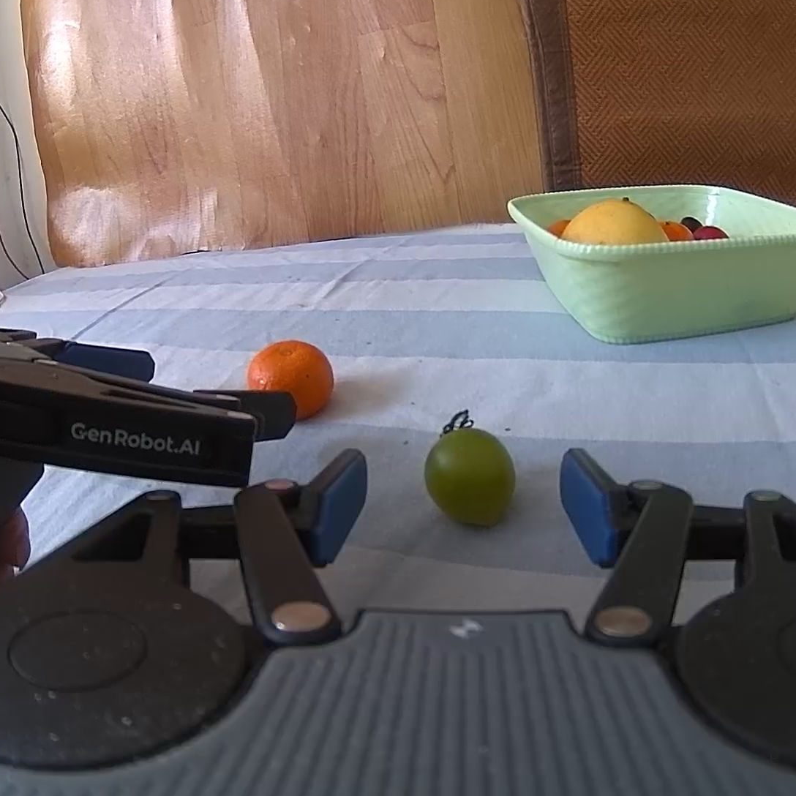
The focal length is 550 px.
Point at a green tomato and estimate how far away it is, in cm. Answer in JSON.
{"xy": [469, 477], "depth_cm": 15.8}
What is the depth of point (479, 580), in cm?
14.4
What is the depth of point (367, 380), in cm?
25.8
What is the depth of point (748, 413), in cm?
19.6
